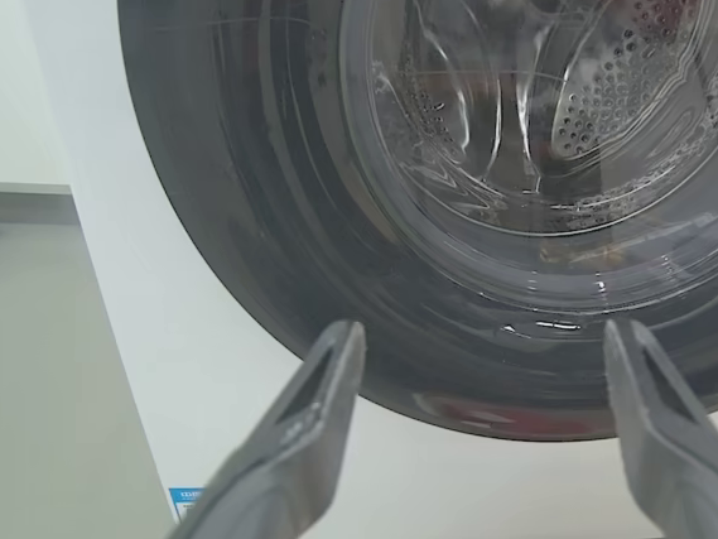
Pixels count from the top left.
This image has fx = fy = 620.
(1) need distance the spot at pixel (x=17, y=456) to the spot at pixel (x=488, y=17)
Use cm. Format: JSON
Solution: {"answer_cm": 66.2}
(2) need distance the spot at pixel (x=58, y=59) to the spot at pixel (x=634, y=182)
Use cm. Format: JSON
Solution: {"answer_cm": 34.8}
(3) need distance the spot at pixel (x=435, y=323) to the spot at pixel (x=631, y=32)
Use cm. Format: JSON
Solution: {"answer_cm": 21.9}
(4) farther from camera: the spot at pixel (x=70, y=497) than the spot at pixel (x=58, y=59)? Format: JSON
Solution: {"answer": true}
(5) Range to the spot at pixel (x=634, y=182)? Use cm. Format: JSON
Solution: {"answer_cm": 41.0}
